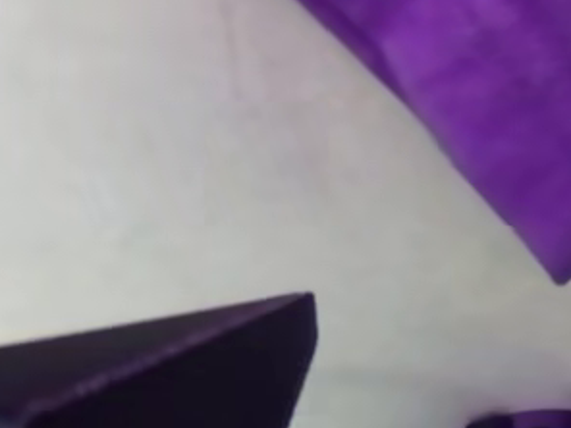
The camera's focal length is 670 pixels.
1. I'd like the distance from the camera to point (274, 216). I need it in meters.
I'd say 0.140 meters.
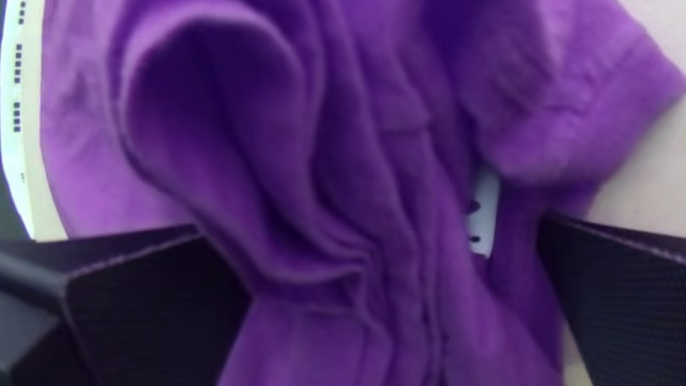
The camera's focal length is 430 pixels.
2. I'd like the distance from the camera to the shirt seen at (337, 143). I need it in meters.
I'd say 0.080 meters.
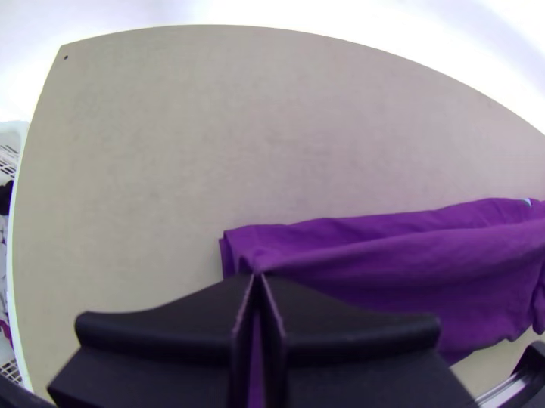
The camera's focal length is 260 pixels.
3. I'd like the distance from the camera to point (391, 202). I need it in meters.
I'd say 0.226 meters.
